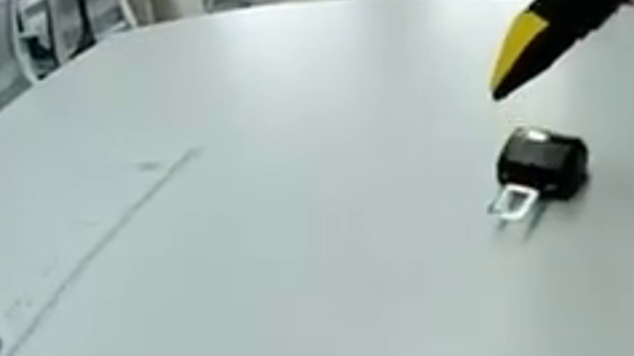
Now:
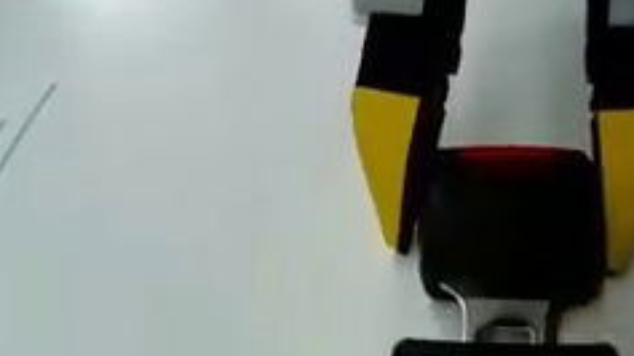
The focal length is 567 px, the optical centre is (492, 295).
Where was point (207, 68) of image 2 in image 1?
[316, 169]
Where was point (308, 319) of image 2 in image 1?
[328, 354]
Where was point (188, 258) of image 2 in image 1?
[268, 298]
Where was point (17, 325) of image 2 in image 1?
[140, 306]
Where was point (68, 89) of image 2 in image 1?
[212, 151]
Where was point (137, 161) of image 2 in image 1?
[251, 224]
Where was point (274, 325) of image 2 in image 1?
[307, 352]
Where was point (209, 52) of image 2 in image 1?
[321, 156]
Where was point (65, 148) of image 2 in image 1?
[202, 197]
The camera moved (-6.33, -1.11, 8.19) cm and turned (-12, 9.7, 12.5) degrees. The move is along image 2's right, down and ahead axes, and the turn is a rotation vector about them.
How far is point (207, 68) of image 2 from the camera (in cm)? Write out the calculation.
Match in image 1: (316, 169)
Lens distortion: too large to triangulate
Depth by eye ≈ 24.5 cm
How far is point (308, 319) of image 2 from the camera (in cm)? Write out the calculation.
Match in image 1: (328, 354)
Lens distortion: too large to triangulate
Depth by eye ≈ 16.3 cm
